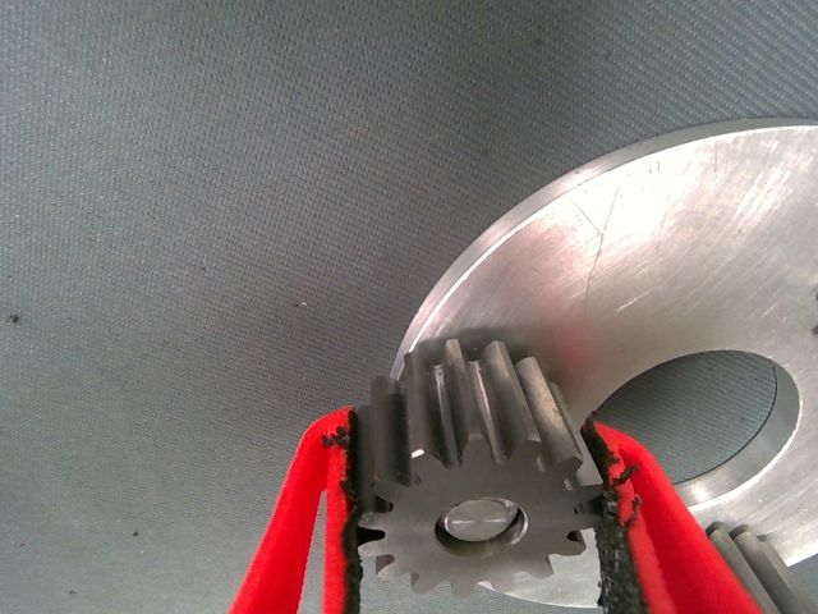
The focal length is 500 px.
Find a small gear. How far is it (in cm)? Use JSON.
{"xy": [478, 479], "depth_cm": 7.6}
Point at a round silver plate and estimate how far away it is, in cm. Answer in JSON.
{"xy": [671, 248], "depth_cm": 9.0}
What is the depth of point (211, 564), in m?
0.144
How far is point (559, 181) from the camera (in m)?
0.089
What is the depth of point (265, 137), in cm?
8.4
